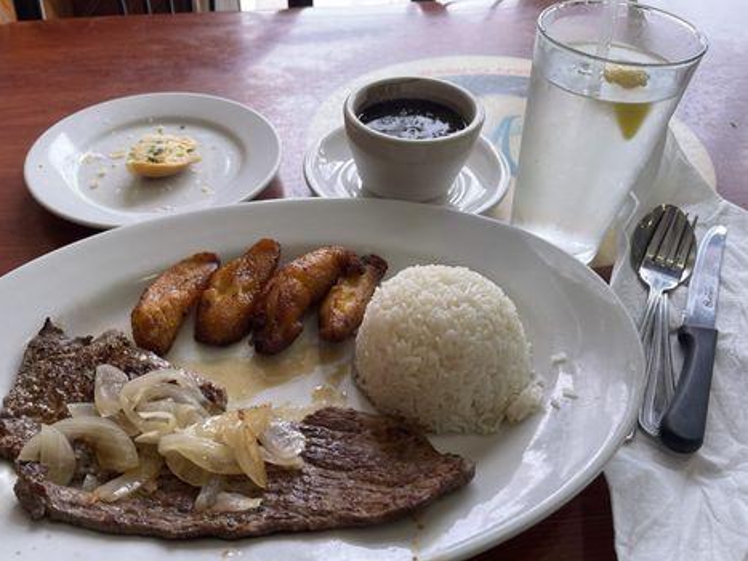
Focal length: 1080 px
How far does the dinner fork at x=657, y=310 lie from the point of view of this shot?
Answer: about 23.8 inches
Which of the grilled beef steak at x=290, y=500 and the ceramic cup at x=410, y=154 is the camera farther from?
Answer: the ceramic cup
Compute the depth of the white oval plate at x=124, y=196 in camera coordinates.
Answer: about 28.4 inches
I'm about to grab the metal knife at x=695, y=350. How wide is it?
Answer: about 0.7 inches
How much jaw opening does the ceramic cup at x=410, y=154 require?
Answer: about 3.3 inches
